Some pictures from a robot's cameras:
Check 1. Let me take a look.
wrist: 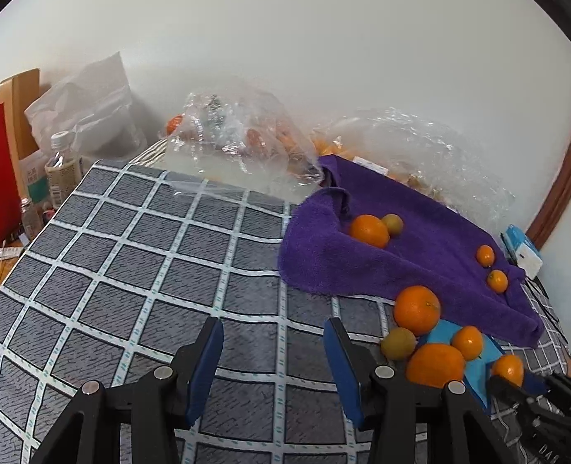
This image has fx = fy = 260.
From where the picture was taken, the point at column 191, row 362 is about 0.074 m away.
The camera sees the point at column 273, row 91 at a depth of 0.418 m.
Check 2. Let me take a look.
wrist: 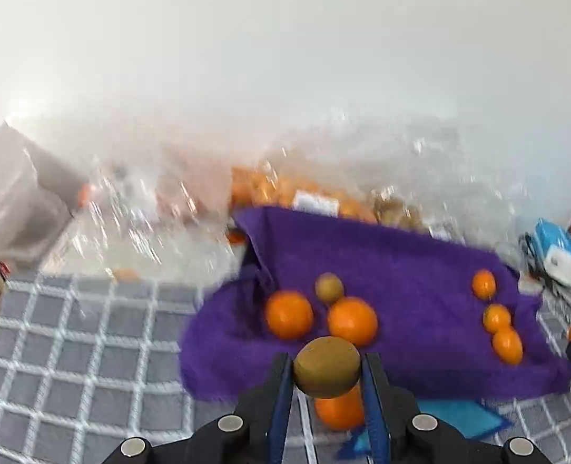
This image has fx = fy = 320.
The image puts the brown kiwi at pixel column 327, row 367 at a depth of 0.103 m.
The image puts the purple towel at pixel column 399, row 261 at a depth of 0.383 m.
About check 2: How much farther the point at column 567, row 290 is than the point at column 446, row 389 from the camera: 0.184 m.
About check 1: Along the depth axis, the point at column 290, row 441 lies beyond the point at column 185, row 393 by 0.034 m.
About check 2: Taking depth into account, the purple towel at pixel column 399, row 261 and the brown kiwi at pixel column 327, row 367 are 0.308 m apart.
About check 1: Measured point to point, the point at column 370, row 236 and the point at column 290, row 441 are 0.175 m apart.
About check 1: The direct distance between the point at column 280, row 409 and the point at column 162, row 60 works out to 0.567 m.
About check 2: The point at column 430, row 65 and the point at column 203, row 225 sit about 0.400 m from each other.
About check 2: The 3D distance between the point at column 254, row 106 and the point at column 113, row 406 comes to 0.411 m.
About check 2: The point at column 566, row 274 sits 0.415 m from the camera.
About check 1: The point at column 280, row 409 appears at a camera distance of 0.109 m.
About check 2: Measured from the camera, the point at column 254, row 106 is 0.451 m away.
